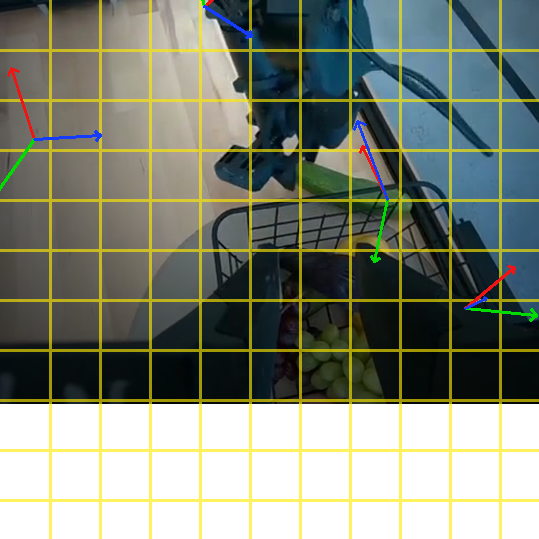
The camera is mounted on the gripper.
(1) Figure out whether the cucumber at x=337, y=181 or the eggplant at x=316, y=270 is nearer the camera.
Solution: The eggplant.
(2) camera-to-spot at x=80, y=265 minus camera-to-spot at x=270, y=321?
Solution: Around 13.8 inches.
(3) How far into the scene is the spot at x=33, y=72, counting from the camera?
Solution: Around 21.6 inches.
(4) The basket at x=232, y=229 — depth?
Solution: Around 17.9 inches.
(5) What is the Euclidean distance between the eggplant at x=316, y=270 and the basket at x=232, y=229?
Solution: Around 5.7 inches.
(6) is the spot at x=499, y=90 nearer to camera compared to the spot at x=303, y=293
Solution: No.
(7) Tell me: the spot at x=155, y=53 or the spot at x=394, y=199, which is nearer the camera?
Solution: The spot at x=394, y=199.
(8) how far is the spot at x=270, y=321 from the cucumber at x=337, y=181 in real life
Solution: Around 15.1 inches.
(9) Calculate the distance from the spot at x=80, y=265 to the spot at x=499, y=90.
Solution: Around 67.9 inches.
